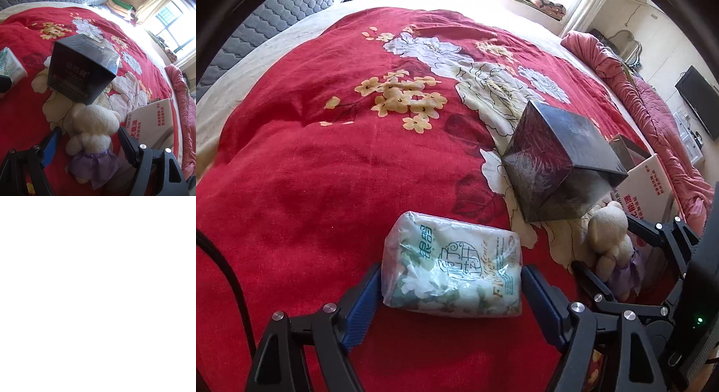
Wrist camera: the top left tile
In camera coordinates, point (77, 139) has a depth of 3 inches.
The carton at (149, 125) lies at roughly 4 inches from the camera.
The range from the camera to point (71, 44) is 3 inches.
Along the camera's viewing axis, the plush bear at (94, 128) is 4 inches out.
The black box at (81, 68) has a depth from the camera of 4 inches.
In camera coordinates, point (138, 94) has a depth of 8 inches.
